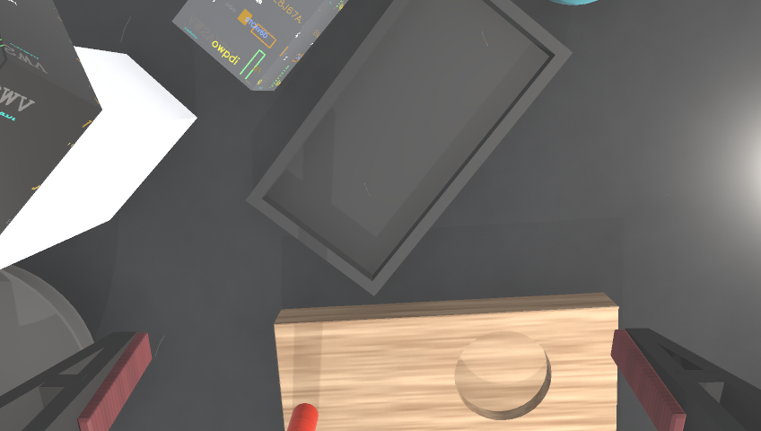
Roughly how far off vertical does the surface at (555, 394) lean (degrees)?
90 degrees
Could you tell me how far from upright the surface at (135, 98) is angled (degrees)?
0 degrees
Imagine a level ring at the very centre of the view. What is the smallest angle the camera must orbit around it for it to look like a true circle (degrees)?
12 degrees
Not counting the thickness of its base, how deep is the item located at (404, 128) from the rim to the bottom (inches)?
0.5 in
